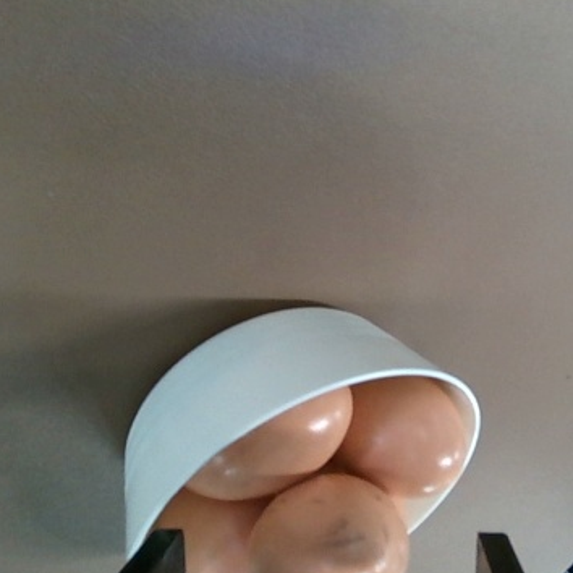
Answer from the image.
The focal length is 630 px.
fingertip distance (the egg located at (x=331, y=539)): 0.005 m.
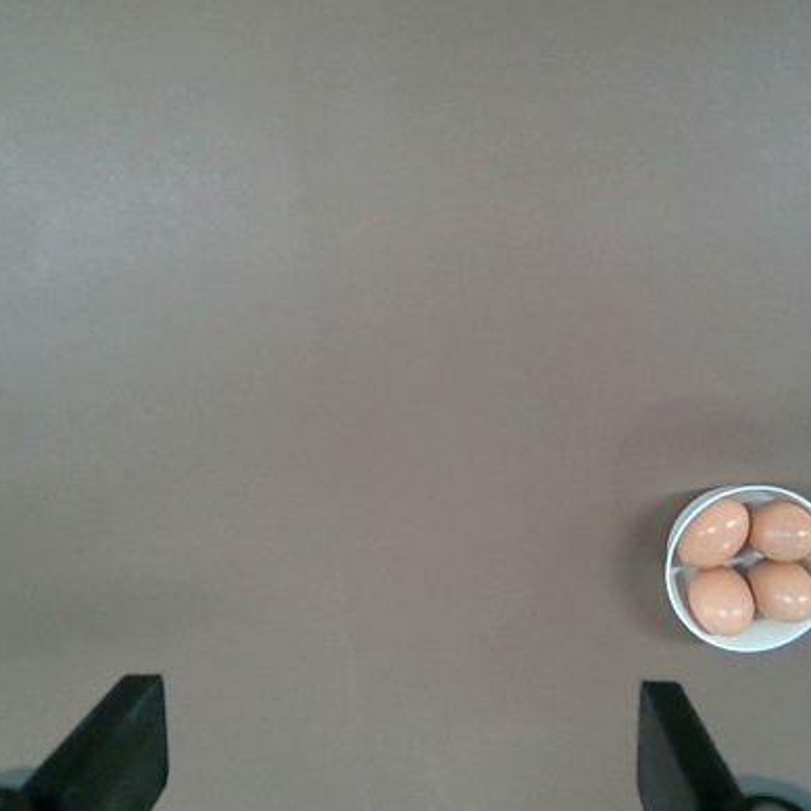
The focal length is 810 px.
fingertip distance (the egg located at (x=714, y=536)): 0.420 m.
